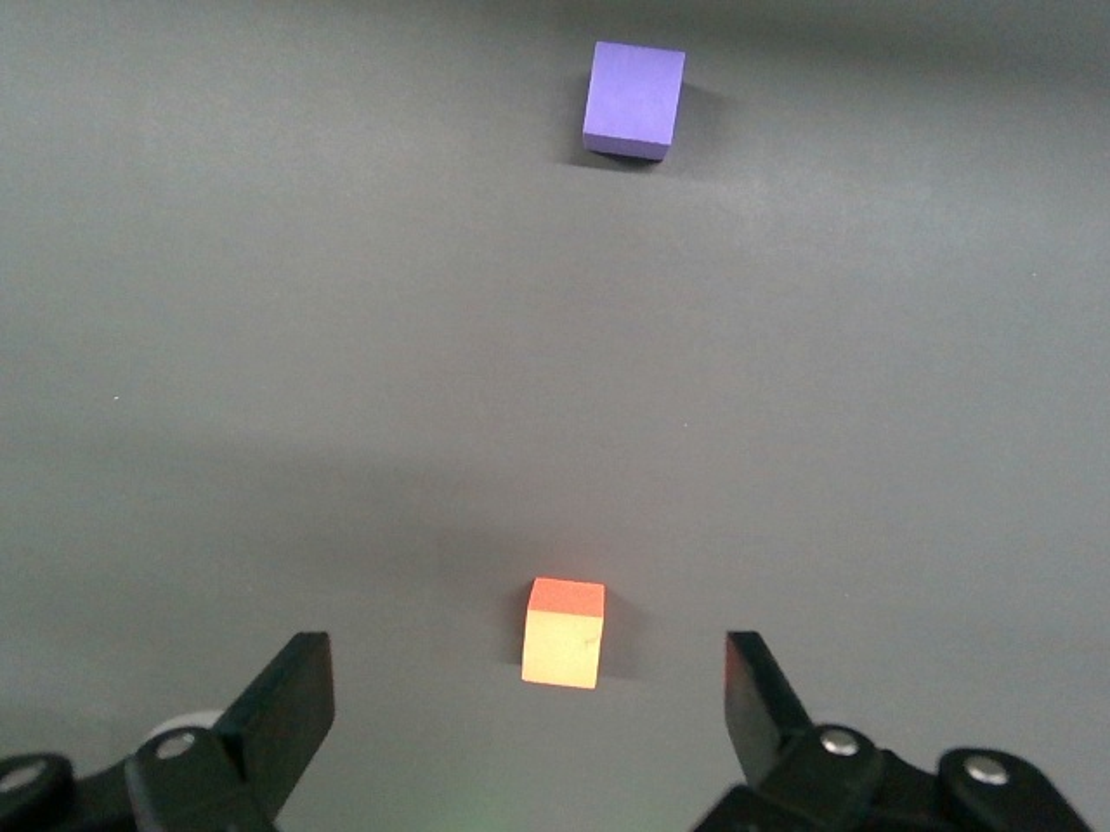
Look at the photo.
Along the camera's axes, how far is it from the purple block at 633,78 to the orange block at 564,623 in each of left/right, up/down and forward/back?
4.6 cm to the left, 38.7 cm down, 7.4 cm forward
Is the width of the purple block at 633,78 shorter than 10 cm? (Y/N)
Y
Is the measured width of the orange block at 564,623 above 10 cm? (Y/N)
N
